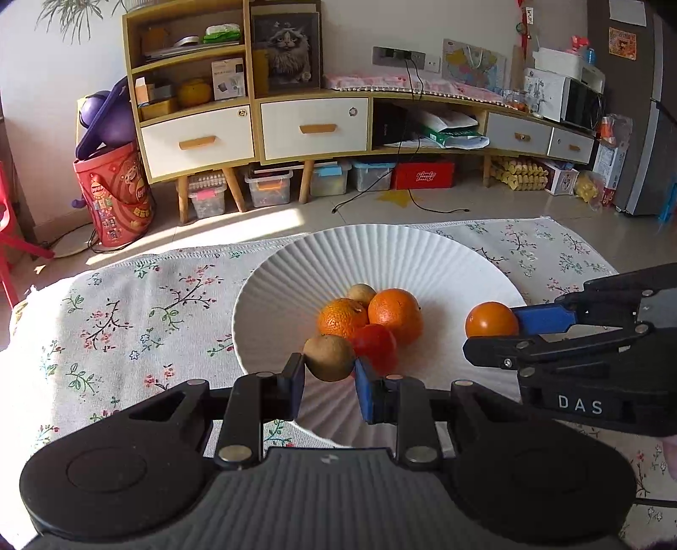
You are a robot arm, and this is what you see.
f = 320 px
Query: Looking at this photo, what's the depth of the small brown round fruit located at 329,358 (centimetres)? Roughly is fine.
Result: 15 cm
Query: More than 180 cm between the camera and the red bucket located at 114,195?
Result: no
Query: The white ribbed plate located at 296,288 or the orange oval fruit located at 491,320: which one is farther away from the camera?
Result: the white ribbed plate
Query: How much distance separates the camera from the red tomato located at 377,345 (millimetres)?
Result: 177 mm
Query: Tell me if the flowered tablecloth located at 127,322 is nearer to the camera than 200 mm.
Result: no
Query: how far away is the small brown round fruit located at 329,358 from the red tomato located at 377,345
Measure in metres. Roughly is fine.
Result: 0.04 m
